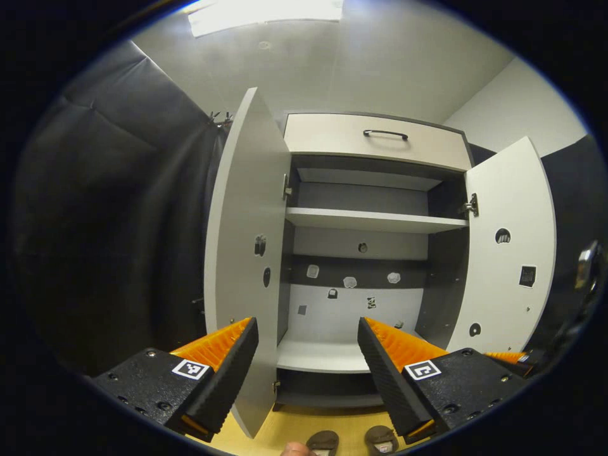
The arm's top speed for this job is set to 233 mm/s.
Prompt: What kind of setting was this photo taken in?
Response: It was taken indoors, in a room with black sheeting along the left side.

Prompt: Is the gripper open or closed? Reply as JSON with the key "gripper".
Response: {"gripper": "open"}

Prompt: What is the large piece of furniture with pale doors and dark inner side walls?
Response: A cabinet

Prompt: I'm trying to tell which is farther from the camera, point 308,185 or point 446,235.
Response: point 308,185

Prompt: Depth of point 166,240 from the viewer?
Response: 57.7 centimeters

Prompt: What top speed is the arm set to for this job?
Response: 233 mm/s

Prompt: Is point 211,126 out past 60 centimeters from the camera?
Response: yes

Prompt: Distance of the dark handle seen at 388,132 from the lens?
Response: 39.9 centimeters

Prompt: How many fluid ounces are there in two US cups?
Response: Two US cups hold 16 US fluid ounces.

